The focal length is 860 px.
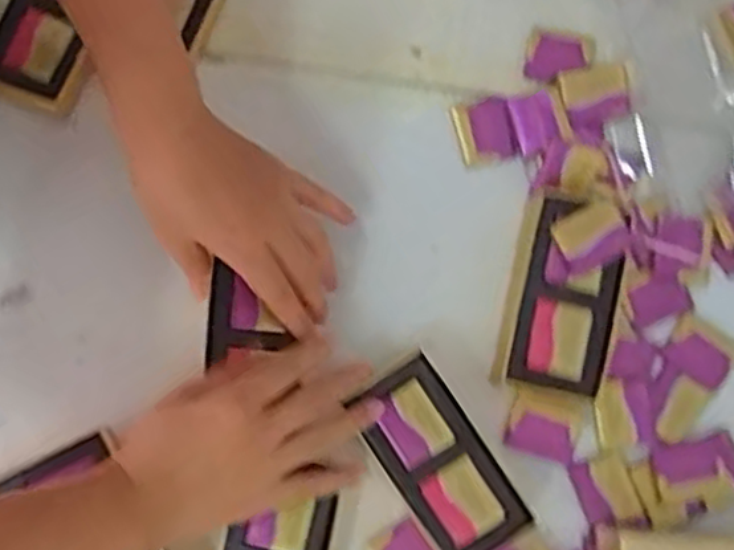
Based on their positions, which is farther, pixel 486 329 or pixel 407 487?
pixel 486 329

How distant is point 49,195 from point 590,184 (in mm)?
329

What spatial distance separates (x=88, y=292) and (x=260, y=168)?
0.14m

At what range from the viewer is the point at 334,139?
1.765 feet

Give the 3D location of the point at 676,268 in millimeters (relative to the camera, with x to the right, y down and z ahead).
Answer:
(179, -4, 538)

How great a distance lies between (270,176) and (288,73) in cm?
10.6

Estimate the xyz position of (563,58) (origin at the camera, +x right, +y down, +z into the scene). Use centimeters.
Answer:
(11.8, -13.3, 55.7)

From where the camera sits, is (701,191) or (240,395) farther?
(701,191)

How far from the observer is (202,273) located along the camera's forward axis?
1.564 feet

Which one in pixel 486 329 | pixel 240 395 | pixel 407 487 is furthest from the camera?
pixel 486 329

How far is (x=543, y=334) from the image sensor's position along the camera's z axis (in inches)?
19.62

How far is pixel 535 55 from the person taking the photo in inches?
21.98

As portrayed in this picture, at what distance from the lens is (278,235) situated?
0.45 meters

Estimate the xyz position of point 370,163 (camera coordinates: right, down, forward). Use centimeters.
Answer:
(0.0, -6.8, 53.9)

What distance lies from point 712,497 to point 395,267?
22.2cm

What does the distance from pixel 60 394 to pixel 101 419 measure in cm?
2.9

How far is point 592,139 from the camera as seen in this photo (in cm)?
54.1

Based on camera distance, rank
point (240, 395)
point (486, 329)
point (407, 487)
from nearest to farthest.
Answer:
point (240, 395) → point (407, 487) → point (486, 329)

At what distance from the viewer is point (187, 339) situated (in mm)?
511

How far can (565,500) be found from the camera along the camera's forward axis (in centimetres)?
51.5

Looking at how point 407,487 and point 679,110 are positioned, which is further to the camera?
point 679,110

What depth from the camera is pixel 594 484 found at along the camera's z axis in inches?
20.21

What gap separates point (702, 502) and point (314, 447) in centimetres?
23.0
